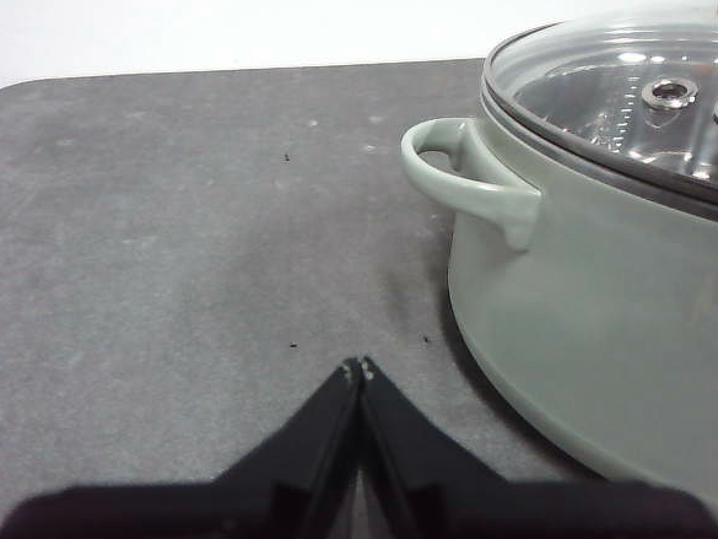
Prompt: what depth is the spot at pixel [260, 188] at
Use inches.
Response: ~17.5 in

Prompt: What is the direct line distance between the spot at pixel [702, 443] and the spot at pixel [502, 399] in inches?
Response: ~3.8 in

Prompt: Is it more than 10 in from the camera to the spot at pixel [561, 231]?
Response: nope

Prompt: What's the depth of the spot at pixel [702, 443] in this frame in inches?
Response: ~7.0 in

Prompt: What's the depth of the spot at pixel [588, 367] in this frame in inches?
Response: ~7.6 in

Prompt: Seen from the camera, which is farther off, the spot at pixel [502, 399] or the spot at pixel [431, 440]?
Response: the spot at pixel [502, 399]

